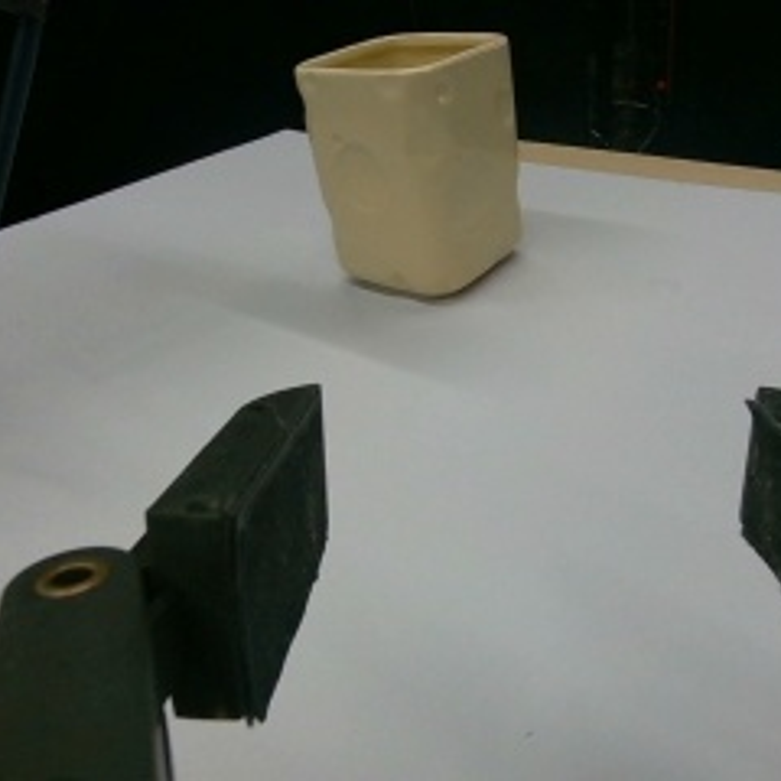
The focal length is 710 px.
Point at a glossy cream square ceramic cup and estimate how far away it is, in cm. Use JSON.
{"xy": [405, 92], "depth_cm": 28.7}
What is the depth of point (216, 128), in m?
1.063
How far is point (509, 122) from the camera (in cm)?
33.6
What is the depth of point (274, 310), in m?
0.361
